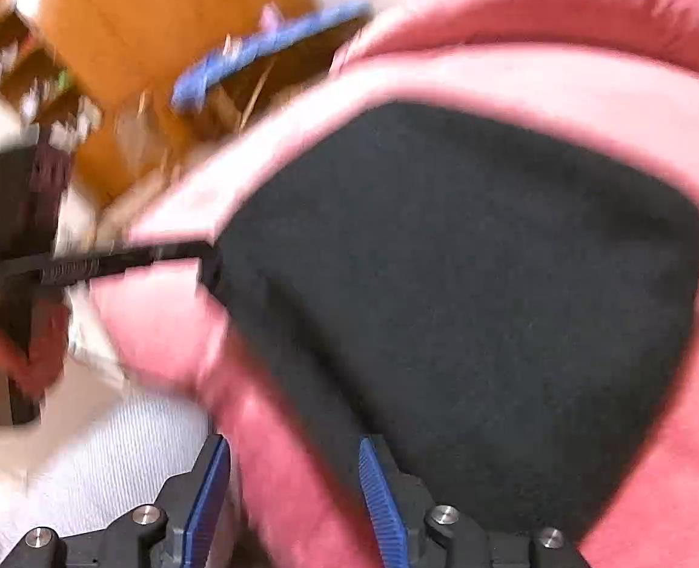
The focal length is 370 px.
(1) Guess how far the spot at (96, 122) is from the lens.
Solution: Around 2164 mm.
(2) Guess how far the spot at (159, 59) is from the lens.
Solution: Around 2213 mm.
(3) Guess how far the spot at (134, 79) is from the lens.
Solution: Around 2151 mm.
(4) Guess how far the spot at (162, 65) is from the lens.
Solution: Around 2252 mm.
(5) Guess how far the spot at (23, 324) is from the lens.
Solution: Around 172 mm.
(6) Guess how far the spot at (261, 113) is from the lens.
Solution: Around 3008 mm.
